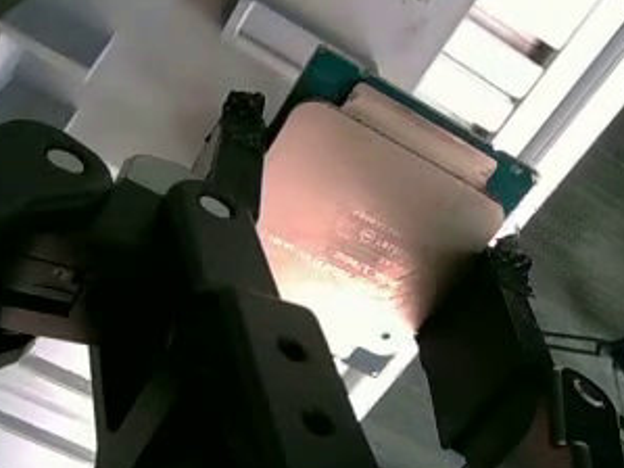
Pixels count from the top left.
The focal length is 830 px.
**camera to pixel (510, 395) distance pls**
Around 12.6cm

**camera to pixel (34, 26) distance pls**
Around 28.0cm

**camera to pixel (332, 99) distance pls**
Around 13.7cm

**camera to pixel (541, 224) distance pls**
Around 132.9cm

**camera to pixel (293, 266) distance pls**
Around 14.7cm

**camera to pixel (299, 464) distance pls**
Around 7.1cm

